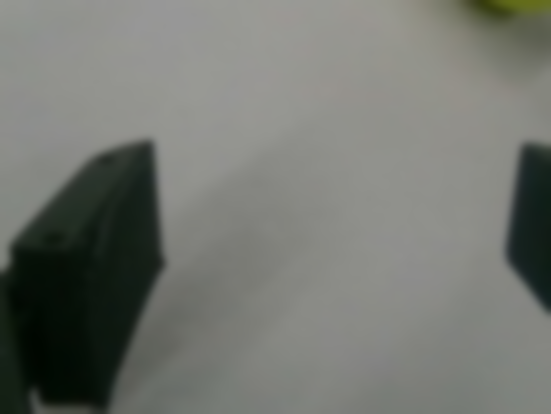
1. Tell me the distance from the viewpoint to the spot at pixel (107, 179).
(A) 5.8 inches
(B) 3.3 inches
(B)
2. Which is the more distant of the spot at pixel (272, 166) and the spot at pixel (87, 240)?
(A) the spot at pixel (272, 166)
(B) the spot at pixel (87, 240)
(A)
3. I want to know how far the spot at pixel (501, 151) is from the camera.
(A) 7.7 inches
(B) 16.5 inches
(A)
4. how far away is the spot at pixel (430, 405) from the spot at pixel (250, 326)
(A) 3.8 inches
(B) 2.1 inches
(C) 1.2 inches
(B)
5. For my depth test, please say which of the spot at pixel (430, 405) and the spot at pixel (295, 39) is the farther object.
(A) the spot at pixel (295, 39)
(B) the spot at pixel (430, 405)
(A)
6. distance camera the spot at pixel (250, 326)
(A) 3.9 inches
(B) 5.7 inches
(B)
